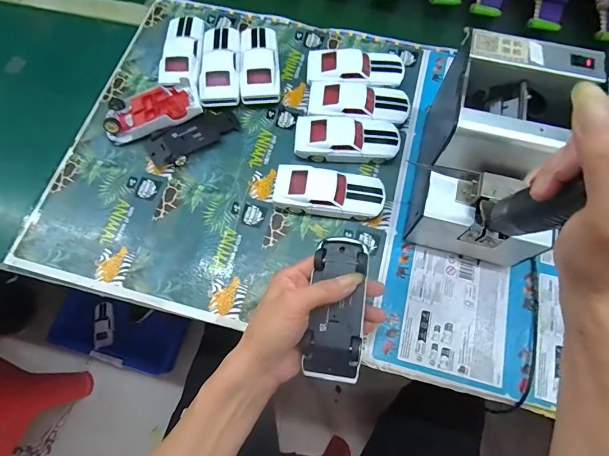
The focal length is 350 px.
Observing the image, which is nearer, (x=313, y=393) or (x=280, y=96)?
(x=280, y=96)

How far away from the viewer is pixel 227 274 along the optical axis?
1.328ft

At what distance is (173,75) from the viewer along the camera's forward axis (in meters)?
0.472

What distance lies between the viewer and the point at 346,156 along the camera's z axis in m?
0.443

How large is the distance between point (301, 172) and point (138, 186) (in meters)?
0.210

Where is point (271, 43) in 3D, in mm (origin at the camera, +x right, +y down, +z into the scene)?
(-46, -260, 494)

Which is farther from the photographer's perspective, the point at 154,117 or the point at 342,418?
the point at 342,418

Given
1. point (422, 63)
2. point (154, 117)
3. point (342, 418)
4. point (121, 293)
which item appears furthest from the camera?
point (342, 418)

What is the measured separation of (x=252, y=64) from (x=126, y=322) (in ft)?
3.063

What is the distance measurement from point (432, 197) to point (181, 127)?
32.2 centimetres

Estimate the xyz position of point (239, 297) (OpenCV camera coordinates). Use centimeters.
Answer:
(-7.4, 7.9, 39.7)

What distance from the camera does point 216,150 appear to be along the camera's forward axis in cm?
46.0

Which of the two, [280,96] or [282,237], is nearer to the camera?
[282,237]

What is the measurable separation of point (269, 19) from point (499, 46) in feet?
1.145

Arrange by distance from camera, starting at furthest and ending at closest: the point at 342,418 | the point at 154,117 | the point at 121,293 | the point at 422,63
the point at 342,418
the point at 422,63
the point at 154,117
the point at 121,293

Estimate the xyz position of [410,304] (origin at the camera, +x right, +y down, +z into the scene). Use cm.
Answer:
(11.8, 8.5, 39.0)

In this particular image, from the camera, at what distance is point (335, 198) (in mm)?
405

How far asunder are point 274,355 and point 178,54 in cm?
41.7

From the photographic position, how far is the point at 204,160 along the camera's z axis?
455mm

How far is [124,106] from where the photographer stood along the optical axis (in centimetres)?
47.6

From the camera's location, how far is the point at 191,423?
308mm

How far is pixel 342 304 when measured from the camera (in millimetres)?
322

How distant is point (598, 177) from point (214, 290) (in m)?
0.349
